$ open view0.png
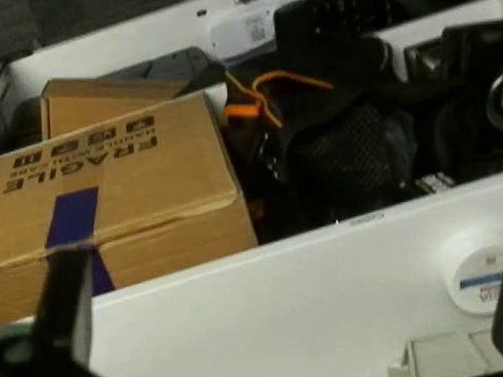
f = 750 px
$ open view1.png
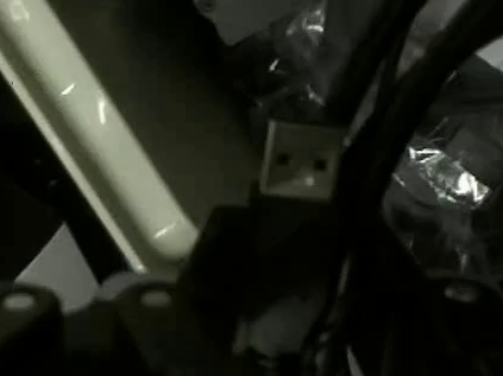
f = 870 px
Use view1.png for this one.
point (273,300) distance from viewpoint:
0.151 meters
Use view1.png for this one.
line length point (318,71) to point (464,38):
0.167 meters
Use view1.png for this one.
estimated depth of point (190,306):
0.123 meters
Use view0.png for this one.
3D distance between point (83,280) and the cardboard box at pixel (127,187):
0.615 meters
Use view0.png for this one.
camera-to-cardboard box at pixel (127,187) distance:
0.750 meters
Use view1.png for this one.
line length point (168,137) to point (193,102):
0.039 meters
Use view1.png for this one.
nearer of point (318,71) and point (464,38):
point (464,38)
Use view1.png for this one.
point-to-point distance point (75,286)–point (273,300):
0.214 meters
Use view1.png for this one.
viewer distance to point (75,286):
0.350 meters
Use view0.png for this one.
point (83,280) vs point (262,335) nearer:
point (83,280)
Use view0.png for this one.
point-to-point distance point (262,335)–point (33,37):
1.085 meters
